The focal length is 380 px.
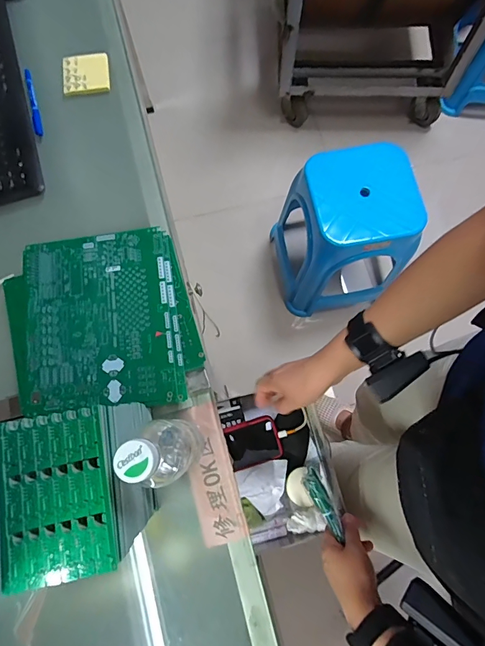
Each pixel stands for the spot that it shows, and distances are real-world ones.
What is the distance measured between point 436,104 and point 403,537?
149.8 cm

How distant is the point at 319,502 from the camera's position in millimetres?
491

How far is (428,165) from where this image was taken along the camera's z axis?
156.1 cm

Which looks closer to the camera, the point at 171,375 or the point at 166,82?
the point at 171,375

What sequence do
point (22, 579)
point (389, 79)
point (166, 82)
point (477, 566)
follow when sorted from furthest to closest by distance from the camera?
point (166, 82), point (389, 79), point (477, 566), point (22, 579)

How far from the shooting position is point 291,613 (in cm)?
130.6

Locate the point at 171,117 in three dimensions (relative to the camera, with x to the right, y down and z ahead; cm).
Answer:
(-27.9, -80.5, 149.5)

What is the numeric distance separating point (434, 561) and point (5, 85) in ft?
2.972

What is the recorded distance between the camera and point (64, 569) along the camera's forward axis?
29.6 centimetres

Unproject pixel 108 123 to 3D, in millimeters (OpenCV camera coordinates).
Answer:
(-231, -345, 658)

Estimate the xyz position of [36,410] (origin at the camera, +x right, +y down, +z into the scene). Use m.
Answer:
(-0.269, 0.115, 0.497)

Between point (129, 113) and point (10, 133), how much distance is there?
0.623 ft

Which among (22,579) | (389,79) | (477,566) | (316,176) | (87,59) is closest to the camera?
(22,579)

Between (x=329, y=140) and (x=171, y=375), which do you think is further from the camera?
(x=329, y=140)

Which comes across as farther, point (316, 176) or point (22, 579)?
point (316, 176)

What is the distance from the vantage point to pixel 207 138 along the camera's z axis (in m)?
1.509

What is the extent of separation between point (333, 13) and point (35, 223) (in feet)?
3.931

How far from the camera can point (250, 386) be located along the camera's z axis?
125.7 centimetres

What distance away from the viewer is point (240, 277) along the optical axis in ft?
4.812

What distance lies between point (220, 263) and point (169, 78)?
0.756m

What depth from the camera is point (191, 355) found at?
1.722ft

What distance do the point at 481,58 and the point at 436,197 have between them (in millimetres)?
513

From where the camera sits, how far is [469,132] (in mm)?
1488
